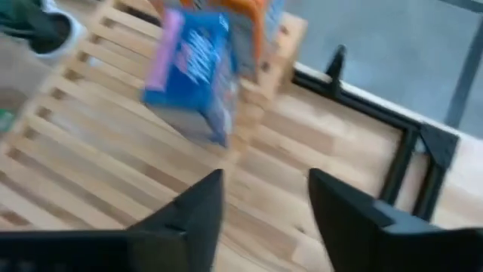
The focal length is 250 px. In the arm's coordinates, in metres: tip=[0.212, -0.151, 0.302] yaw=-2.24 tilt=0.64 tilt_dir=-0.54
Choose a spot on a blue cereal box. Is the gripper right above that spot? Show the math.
Blue cereal box: pixel (190, 94)
Going straight down, the gripper lands at: (270, 197)
Gap right in the picture ≈ -0.046 m
Gap up in the picture ≈ 0.053 m
Picture right, in the arm's axes = (cos(yaw), sin(yaw)) = (cos(-2.24), sin(-2.24)) = (-0.620, -0.784)
Picture up, in the arm's axes = (-sin(yaw), cos(yaw)) = (0.784, -0.620)
Move = gap right × picture right + gap up × picture up = -0.046 × (-0.620, -0.784) + 0.053 × (0.784, -0.620) = (0.070, 0.003) m
Target = tip + move = (0.212, -0.151) + (0.070, 0.003) = (0.282, -0.148) m
Length of the move = √(0.070² + 0.003²) = 0.070 m
Lined up (within 0.02 m)? 0.070 ≥ 0.02, so no
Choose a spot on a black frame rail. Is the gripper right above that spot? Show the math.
Black frame rail: pixel (440, 140)
Going straight down, the gripper lands at: (270, 197)
Gap right in the picture ≈ 0.278 m
Gap up in the picture ≈ 0.089 m
Picture right, in the arm's axes = (cos(yaw), sin(yaw)) = (cos(-2.24), sin(-2.24)) = (-0.620, -0.784)
Picture up, in the arm's axes = (-sin(yaw), cos(yaw)) = (0.784, -0.620)
Move = gap right × picture right + gap up × picture up = 0.278 × (-0.620, -0.784) + 0.089 × (0.784, -0.620) = (-0.103, -0.273) m
Target = tip + move = (0.212, -0.151) + (-0.103, -0.273) = (0.109, -0.424) m
Length of the move = √((-0.103)² + (-0.273)²) = 0.292 m
Lined up (within 0.02 m)? 0.292 ≥ 0.02, so no
